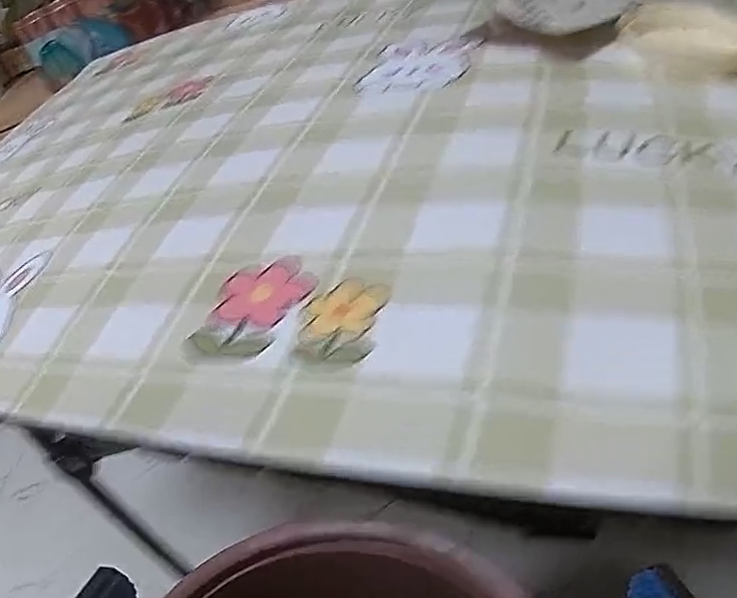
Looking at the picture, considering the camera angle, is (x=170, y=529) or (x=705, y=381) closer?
(x=705, y=381)

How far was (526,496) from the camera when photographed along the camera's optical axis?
0.153 m

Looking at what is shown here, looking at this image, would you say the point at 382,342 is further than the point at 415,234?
No

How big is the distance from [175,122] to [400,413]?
0.335 metres

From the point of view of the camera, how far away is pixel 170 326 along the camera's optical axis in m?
0.246

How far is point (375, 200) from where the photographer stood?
271 millimetres

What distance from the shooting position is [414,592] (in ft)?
1.099

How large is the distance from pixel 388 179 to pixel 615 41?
0.205m

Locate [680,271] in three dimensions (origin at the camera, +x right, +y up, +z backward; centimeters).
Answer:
(10.8, 1.3, -19.5)

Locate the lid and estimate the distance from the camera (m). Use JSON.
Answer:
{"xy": [688, 33], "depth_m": 0.347}

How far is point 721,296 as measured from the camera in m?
0.183

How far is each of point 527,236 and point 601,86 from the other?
144mm

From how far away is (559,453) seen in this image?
0.518ft

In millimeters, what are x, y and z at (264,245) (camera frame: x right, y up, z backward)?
(-45, 24, -268)

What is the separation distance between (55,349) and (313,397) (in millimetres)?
145

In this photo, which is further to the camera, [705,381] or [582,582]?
[582,582]

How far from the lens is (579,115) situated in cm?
28.9

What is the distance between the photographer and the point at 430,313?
0.689ft
